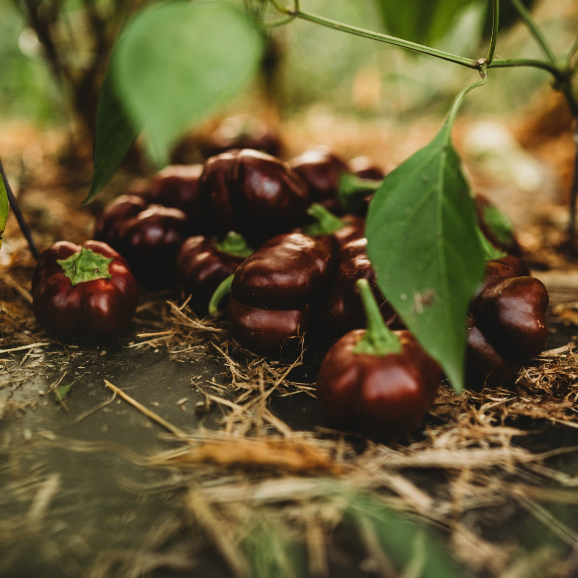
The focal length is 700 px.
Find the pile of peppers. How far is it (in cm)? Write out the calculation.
Location: (285, 280)
Endpoints: (49, 249), (545, 339)
Span in pixels = sqrt((545 - 49)^2 + (339 - 249)^2) = 504 px
True span ≈ 24.6 cm
Distance = focal length * true span / span in pixels = 700 * 24.6 / 504 = 34.2 cm
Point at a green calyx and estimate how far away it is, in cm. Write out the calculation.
Location: (375, 327)
Endpoints: (361, 279), (383, 356)
Span in pixels = sqrt((383 - 361)^2 + (356 - 279)^2) = 80 px
True span ≈ 3.2 cm
Distance = focal length * true span / span in pixels = 700 * 3.2 / 80 = 28.0 cm
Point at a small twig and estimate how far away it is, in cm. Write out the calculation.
Location: (146, 411)
Endpoints: (104, 382), (187, 437)
Span in pixels = sqrt((187 - 104)^2 + (437 - 382)^2) = 100 px
True span ≈ 4.2 cm
Distance = focal length * true span / span in pixels = 700 * 4.2 / 100 = 29.4 cm
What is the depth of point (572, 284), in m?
0.42
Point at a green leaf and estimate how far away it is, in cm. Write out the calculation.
Location: (428, 249)
Endpoints: (419, 152), (458, 390)
Span in pixels = sqrt((458 - 419)^2 + (390 - 152)^2) = 241 px
True span ≈ 8.9 cm
Distance = focal length * true span / span in pixels = 700 * 8.9 / 241 = 25.9 cm
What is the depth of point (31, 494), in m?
0.25
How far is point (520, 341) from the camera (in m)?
0.30
